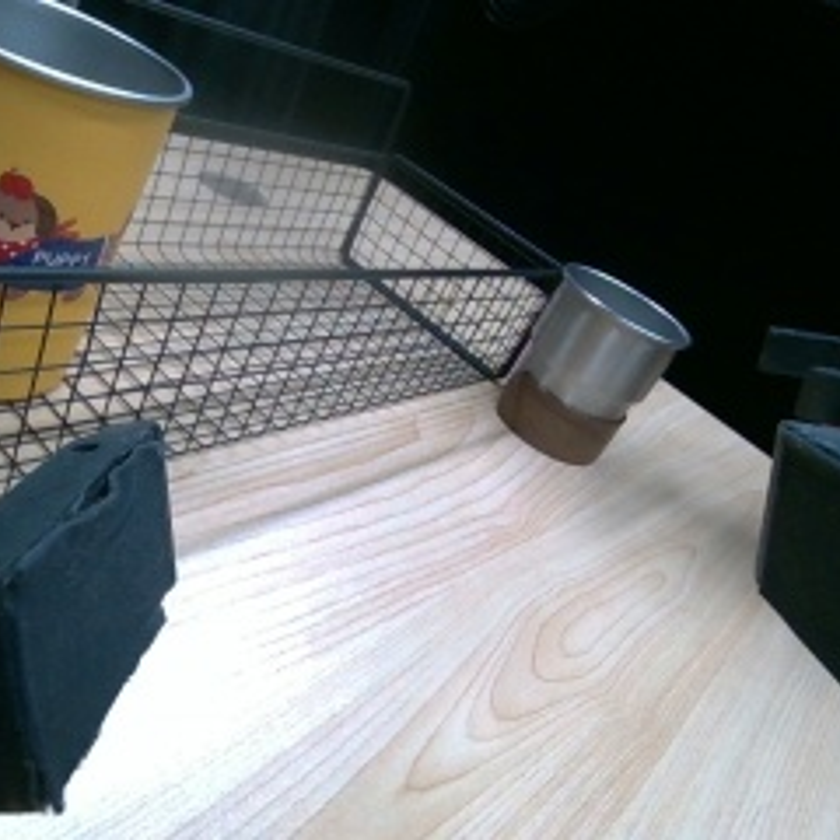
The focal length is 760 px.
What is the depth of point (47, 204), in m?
0.211
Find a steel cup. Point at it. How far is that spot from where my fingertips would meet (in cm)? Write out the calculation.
Where the fingertips would meet: pixel (461, 463), depth ≈ 11.2 cm
Steel cup: pixel (589, 365), depth ≈ 38.4 cm
Forward = object depth - fingertip depth = 38.4 - 11.2 = 27.2 cm
Right of the fingertips ≈ 9.1 cm
Down from the fingertips ≈ -3.3 cm
Total distance = √(forward² + right² + down²) = √(27.2² + 9.1² + (-3.3)²) = 28.9 cm
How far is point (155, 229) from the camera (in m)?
0.421
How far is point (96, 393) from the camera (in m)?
0.280
